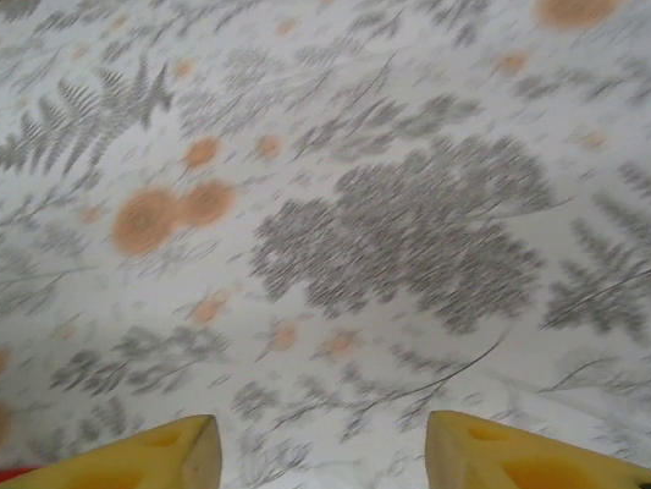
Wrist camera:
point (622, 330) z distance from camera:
19.9 cm
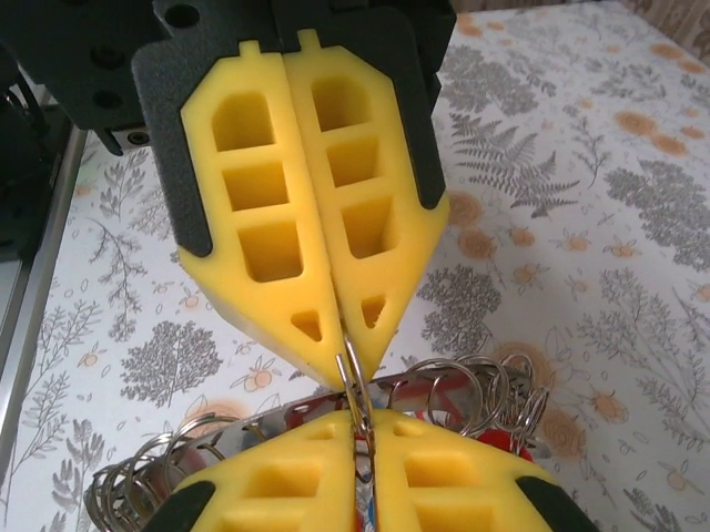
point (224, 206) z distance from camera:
7.6 cm
